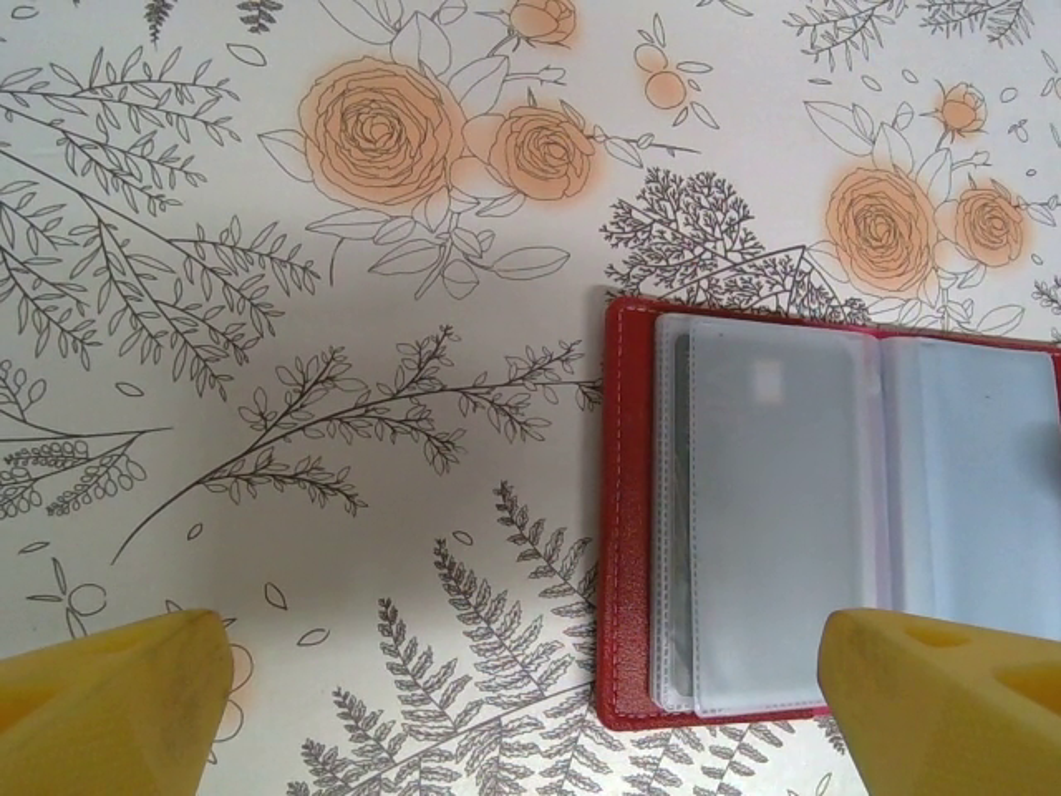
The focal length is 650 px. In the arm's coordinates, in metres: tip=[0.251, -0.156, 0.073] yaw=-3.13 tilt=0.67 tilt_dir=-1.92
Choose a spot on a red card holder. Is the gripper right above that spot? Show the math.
Red card holder: at (624, 703)
Spot straight below the gripper: (477, 587)
Offset right in the picture ≈ 0.034 m
Offset up in the picture ≈ -0.026 m
Picture right, in the arm's axes = (cos(yaw), sin(yaw)) = (cos(-3.13), sin(-3.13)) = (-1.000, -0.012)
Picture up, in the arm's axes = (-sin(yaw), cos(yaw)) = (0.012, -1.000)
Move = offset right × picture right + offset up × picture up = 0.034 × (-1.000, -0.012) + (-0.026) × (0.012, -1.000) = (-0.034, 0.026) m
New position = tip + move = (0.251, -0.156) + (-0.034, 0.026) = (0.217, -0.130) m
Length of the move = √((-0.034)² + 0.026²) = 0.043 m
Lined up (within 0.02 m)? 0.043 ≥ 0.02, so no
